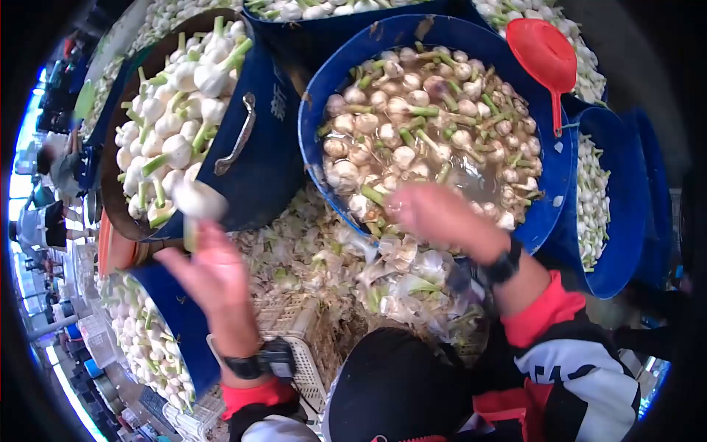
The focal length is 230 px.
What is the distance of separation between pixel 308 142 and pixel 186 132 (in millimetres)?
242

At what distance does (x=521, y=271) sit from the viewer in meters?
0.202

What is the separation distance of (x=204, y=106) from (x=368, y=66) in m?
0.361

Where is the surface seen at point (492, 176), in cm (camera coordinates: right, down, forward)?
(32.2, -10.9, 43.9)

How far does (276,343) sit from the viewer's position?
0.777 ft

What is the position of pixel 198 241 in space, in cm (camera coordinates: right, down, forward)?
(-18.9, 2.1, 23.0)

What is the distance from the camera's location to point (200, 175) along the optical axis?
275 millimetres

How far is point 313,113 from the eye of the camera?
0.415 meters

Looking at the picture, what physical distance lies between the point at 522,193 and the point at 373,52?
49.3 cm

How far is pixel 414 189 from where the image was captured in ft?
0.840

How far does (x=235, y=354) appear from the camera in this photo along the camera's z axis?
0.691 feet

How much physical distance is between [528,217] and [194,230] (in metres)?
0.650

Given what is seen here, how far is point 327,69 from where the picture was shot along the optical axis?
367 mm

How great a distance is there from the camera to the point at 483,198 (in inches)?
17.95

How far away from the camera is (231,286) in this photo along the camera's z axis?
228 mm

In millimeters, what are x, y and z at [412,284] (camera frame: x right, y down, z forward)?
(97, 98, 352)
